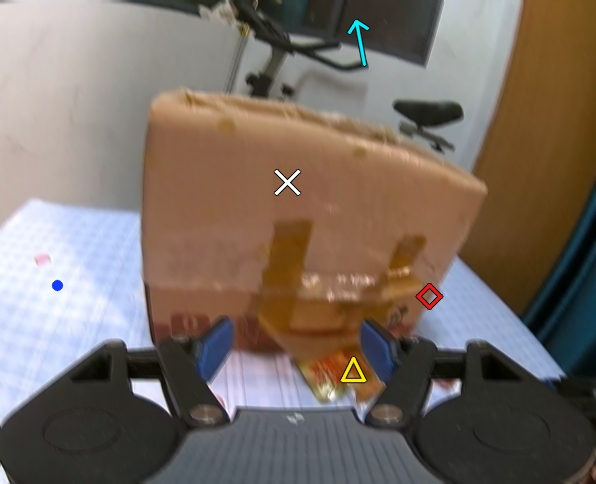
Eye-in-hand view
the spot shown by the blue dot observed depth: 0.286 metres
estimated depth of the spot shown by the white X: 0.200 metres
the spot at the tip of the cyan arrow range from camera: 1.152 metres
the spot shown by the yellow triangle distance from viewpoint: 0.301 metres
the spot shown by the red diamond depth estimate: 0.314 metres
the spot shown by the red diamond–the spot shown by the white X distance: 0.216 metres
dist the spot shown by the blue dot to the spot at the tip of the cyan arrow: 1.513 metres
